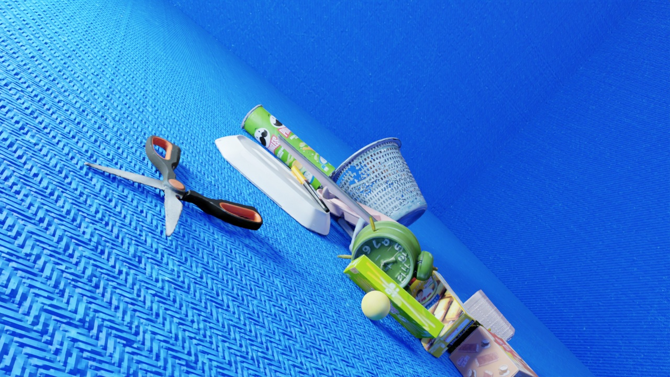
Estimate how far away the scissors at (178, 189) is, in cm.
55.0
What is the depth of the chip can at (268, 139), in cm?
111.1
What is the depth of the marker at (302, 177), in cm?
114.4
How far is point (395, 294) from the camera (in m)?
0.71
